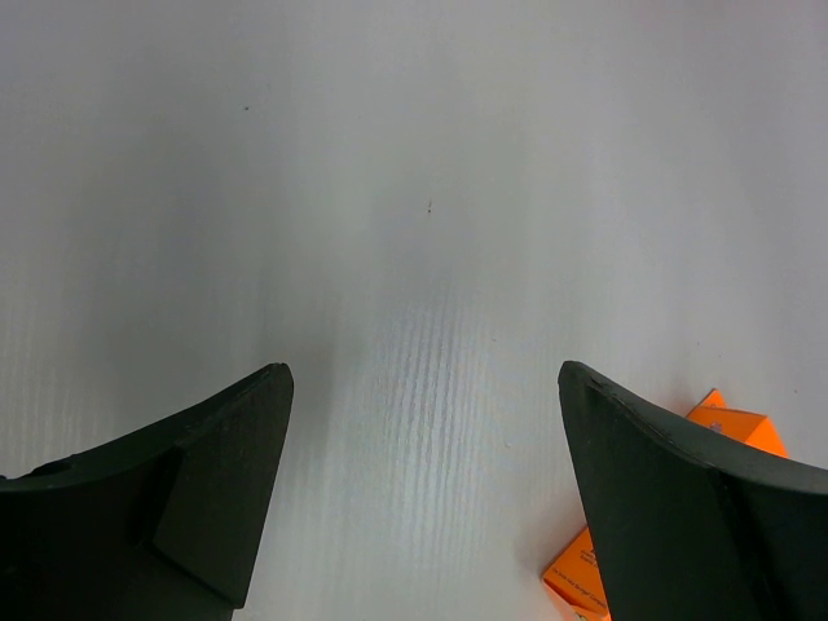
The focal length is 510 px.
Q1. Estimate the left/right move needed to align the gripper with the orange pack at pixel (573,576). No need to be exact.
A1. Right 70 millimeters.

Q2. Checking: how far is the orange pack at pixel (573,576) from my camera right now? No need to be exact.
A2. About 230 millimeters.

